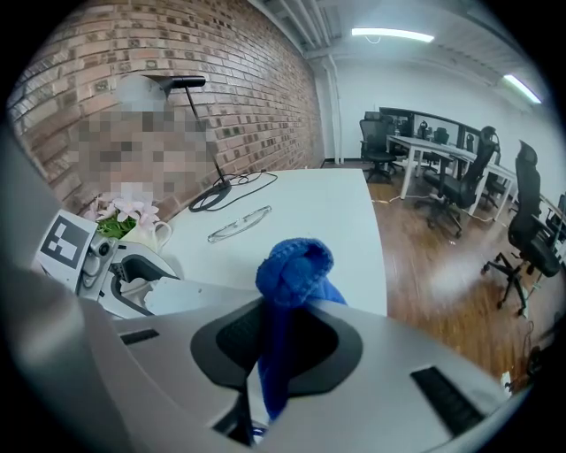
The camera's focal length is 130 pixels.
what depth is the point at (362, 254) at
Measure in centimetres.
About 17 centimetres.
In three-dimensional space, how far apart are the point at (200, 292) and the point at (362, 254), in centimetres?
About 21 centimetres.
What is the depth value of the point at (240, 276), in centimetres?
About 18 centimetres.
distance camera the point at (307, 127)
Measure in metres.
About 1.76 metres.
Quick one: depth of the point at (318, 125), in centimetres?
About 244 centimetres.
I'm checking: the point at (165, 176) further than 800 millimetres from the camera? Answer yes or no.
No.
